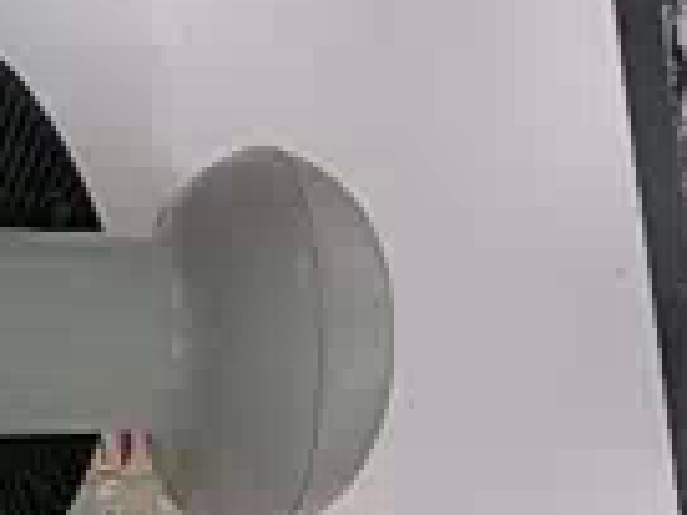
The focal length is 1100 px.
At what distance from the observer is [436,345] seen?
44.2 centimetres

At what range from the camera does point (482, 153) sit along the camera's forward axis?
1.601 ft

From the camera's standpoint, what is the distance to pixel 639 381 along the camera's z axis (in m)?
0.56

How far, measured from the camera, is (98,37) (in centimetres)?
34.6

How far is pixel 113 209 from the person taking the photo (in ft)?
1.11

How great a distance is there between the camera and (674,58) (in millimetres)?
2465

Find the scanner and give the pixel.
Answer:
(280,335)

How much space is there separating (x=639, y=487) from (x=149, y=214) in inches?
12.40

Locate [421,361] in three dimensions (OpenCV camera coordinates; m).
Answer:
(0.031, 0.041, 0.433)

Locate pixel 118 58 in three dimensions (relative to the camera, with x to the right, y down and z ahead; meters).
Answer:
(-0.069, -0.061, 0.350)

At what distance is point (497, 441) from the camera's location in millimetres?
461

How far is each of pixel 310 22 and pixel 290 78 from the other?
0.03 meters

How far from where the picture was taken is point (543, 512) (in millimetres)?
478
